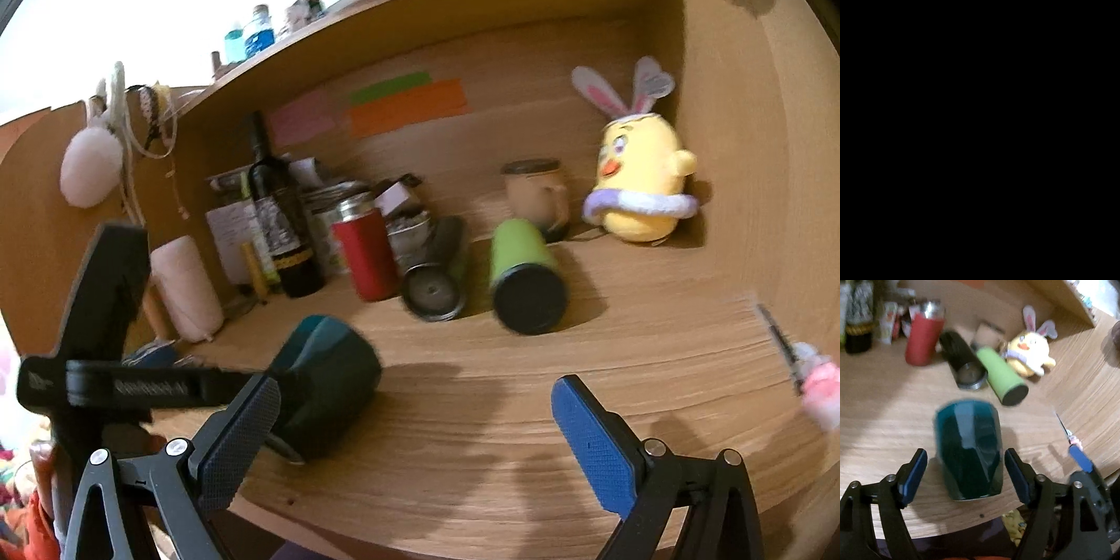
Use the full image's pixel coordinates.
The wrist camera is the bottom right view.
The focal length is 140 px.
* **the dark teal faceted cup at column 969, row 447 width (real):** 6 cm
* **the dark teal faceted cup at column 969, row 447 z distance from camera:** 10 cm
